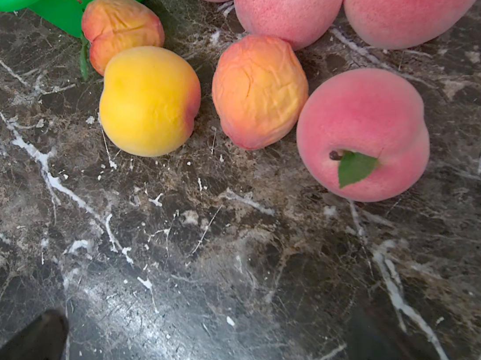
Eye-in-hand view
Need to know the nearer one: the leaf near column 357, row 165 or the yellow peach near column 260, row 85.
the leaf

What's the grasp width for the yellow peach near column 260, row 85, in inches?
~2.5 in

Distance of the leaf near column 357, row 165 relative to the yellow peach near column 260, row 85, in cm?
~7.3 cm

